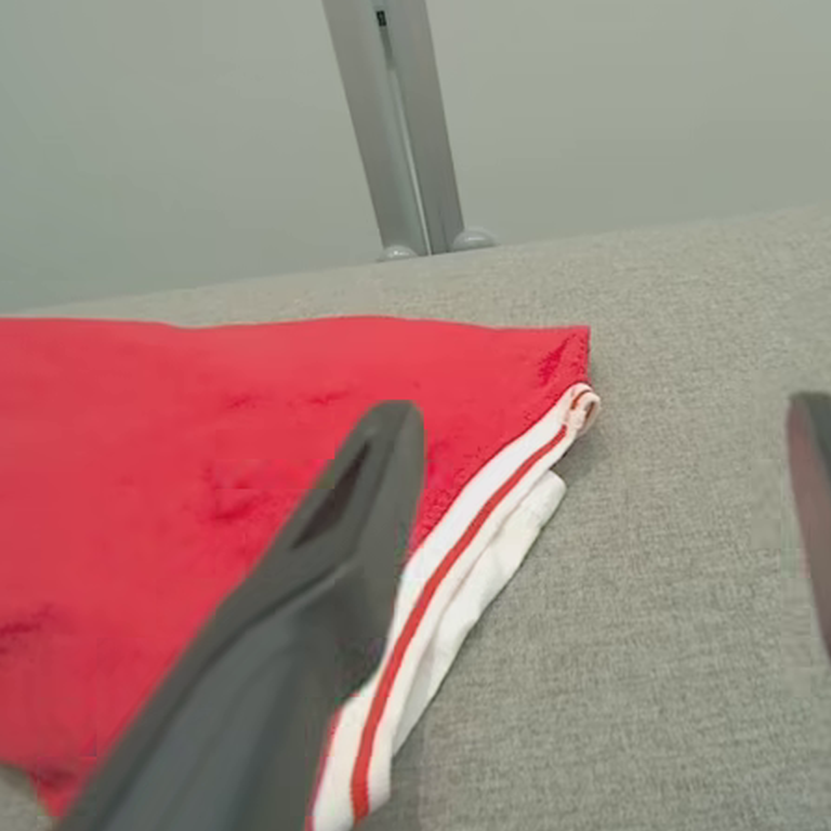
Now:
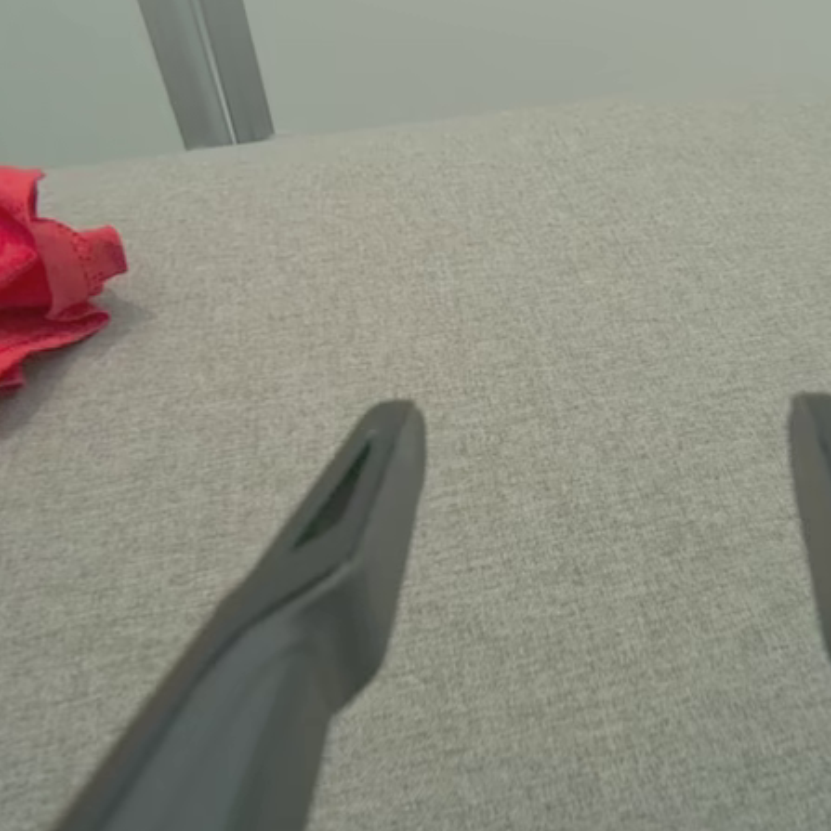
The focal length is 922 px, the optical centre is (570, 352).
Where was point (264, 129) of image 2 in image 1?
[455, 224]
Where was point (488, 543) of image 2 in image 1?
[753, 708]
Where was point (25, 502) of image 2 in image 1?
hidden
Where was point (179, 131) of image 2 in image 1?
[376, 226]
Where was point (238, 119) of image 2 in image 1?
[431, 216]
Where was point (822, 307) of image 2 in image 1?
out of view
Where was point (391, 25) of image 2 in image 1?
[579, 125]
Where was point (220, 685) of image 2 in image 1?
on the gripper
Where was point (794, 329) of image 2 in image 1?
out of view
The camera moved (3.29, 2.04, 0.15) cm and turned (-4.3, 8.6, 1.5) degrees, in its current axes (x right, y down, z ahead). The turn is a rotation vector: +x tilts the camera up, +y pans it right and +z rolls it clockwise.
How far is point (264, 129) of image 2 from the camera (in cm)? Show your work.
Same point in image 1: (455, 224)
Lens distortion: small
With the camera's turn undone = (455, 224) rotated by (4.3, -8.6, -1.5) degrees = (304, 152)
Parallax in x = 304 - 264 = 40 px
Pixels from centre = 304 - 570 = -266 px
Depth = (focal length × move right - pixels from centre × move ahead) / parallax = (922 × 3.29 - (-266) × 0.15) / 40 = (3033.38 - (-39.9)) / 40 = 3073.28 / 40 = 76.8 cm
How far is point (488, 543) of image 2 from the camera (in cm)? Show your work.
Same point in image 1: (753, 708)
Lens distortion: small
With the camera's turn undone = (753, 708) rotated by (4.3, -8.6, -1.5) degrees = (617, 622)
Parallax in x = 617 - 488 = 129 px
Pixels from centre = 617 - 570 = 47 px
Depth = (focal length × move right - pixels from centre × move ahead) / parallax = (922 × 3.29 - 47 × 0.15) / 129 = (3033.38 - 7.05) / 129 = 3026.33 / 129 = 23.5 cm
